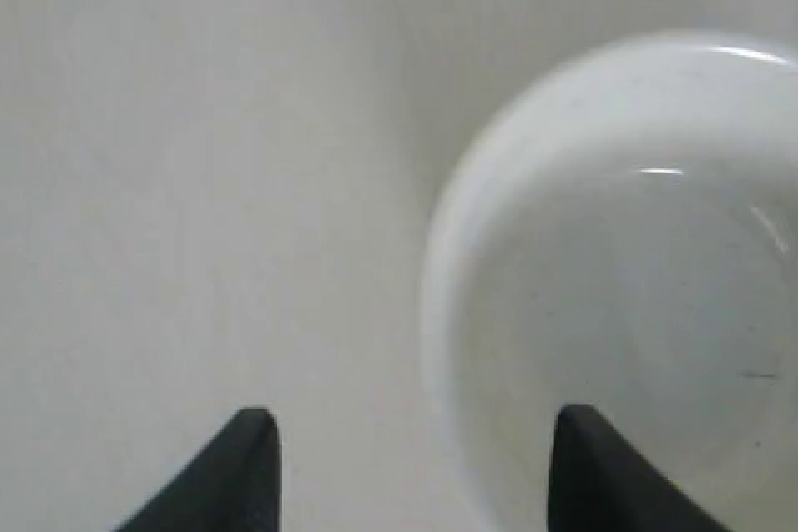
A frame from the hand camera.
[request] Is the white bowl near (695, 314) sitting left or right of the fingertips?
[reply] right
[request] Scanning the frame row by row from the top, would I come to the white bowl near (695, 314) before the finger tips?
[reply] yes
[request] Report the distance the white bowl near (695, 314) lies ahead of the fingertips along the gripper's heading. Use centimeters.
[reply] 8.9
